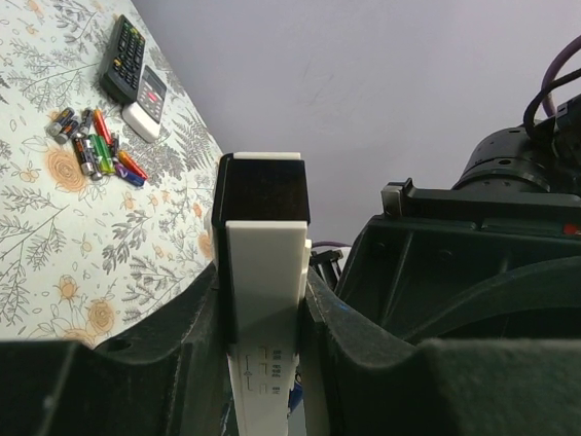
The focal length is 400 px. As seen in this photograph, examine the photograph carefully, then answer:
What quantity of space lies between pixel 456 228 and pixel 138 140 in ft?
1.401

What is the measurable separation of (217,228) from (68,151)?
356mm

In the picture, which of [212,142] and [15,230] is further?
[212,142]

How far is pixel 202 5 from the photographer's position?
2.239ft

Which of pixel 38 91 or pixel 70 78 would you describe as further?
pixel 70 78

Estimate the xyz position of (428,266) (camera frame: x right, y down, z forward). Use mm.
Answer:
(59, 21, 177)

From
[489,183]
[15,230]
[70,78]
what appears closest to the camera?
[489,183]

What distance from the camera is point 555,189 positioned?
216mm

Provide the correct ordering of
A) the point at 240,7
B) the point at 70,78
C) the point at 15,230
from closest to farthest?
the point at 15,230, the point at 70,78, the point at 240,7

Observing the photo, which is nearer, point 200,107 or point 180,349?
point 180,349

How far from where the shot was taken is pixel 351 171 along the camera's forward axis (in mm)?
777

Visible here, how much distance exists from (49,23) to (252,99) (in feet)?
1.201

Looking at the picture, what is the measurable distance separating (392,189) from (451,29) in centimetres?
58.7

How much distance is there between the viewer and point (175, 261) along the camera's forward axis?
0.465 meters

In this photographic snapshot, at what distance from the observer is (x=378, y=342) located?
7.7 cm

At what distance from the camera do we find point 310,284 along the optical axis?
0.116 metres

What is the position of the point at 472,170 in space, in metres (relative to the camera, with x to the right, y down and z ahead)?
(0.102, -0.027, 0.231)

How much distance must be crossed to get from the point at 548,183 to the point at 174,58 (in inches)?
26.42

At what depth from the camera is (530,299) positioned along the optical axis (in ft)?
0.506

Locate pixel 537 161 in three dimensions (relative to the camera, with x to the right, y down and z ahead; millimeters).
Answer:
(134, -30, 225)

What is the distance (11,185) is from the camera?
0.305 m

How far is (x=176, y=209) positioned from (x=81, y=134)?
15.4 cm

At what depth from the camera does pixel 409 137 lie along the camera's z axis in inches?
29.08
